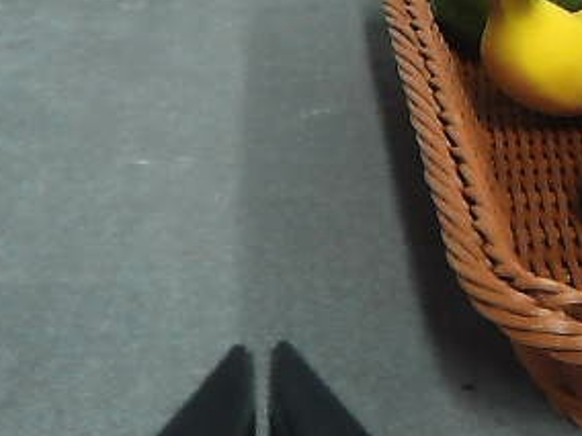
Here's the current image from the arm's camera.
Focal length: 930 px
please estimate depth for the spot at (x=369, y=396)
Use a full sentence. The spot at (x=369, y=396) sits 0.277 m from the camera.
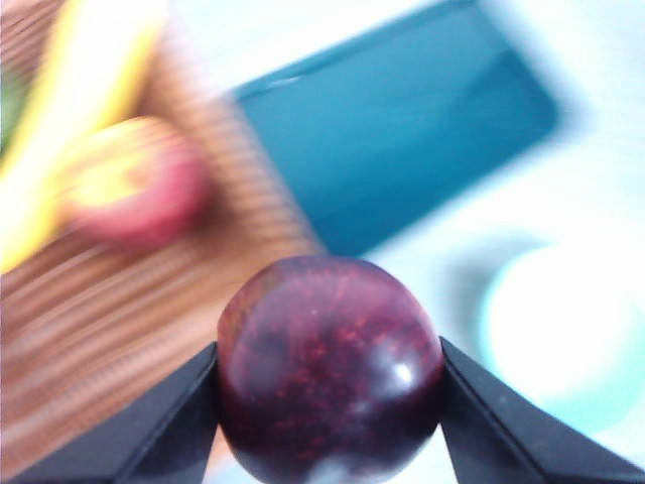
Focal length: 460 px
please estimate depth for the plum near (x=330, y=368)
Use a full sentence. The plum near (x=330, y=368) sits 0.094 m from the camera.
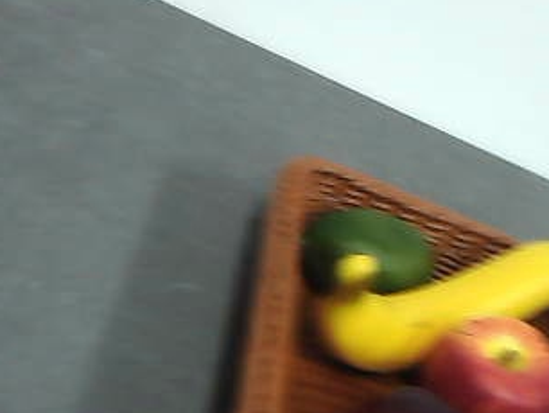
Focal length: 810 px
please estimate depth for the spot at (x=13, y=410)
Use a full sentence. The spot at (x=13, y=410) sits 0.351 m from the camera.
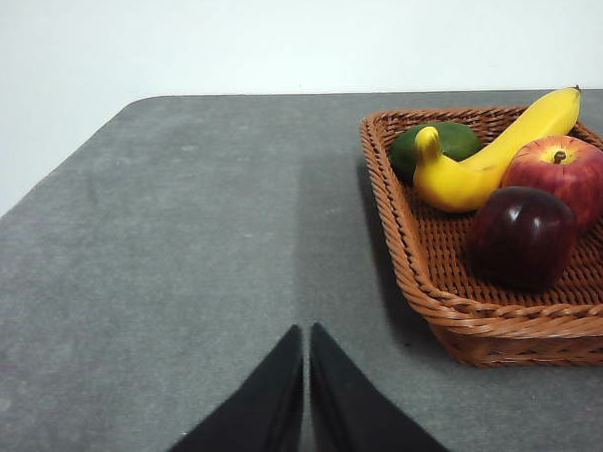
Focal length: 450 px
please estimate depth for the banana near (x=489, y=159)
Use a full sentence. The banana near (x=489, y=159) sits 0.362 m from the camera.
